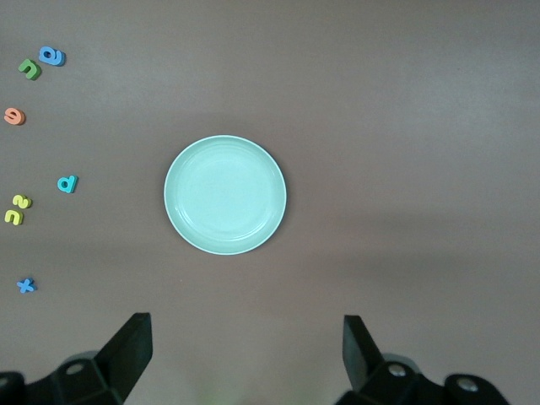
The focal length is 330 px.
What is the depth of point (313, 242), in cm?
57.7
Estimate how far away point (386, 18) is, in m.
0.503
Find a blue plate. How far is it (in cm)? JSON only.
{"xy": [225, 191], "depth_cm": 55.2}
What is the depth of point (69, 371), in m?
0.103
